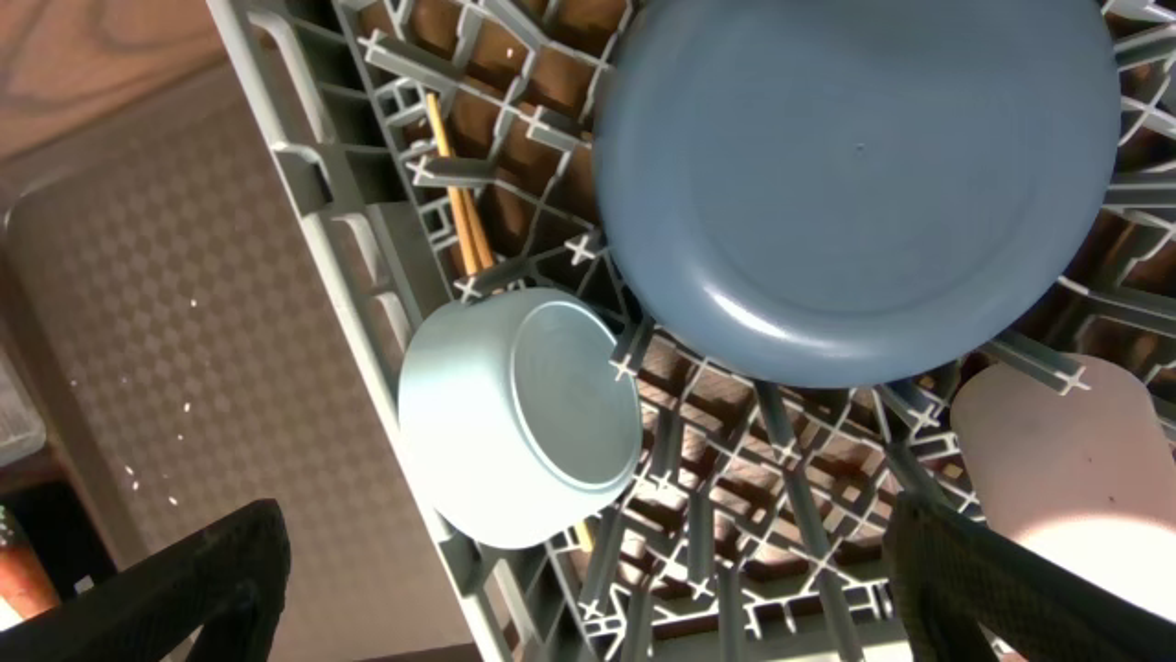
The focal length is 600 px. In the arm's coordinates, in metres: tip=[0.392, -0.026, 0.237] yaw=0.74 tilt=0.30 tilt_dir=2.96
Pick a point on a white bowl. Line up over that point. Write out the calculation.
White bowl: at (520, 412)
Going straight down, the gripper lands at: (666, 312)
Offset right in the picture ≈ -0.048 m
Offset up in the picture ≈ -0.021 m
Picture right, in the arm's axes = (cos(yaw), sin(yaw)) = (cos(0.74), sin(0.74)) = (0.738, 0.674)
Picture up, in the arm's axes = (-sin(yaw), cos(yaw)) = (-0.674, 0.738)
Move = offset right × picture right + offset up × picture up = -0.048 × (0.738, 0.674) + (-0.021) × (-0.674, 0.738) = (-0.021, -0.048) m
New position = tip + move = (0.392, -0.026) + (-0.021, -0.048) = (0.371, -0.074) m
Length of the move = √((-0.021)² + (-0.048)²) = 0.052 m
Lined up before moving (within 0.02 m)? 0.052 ≥ 0.02, so no
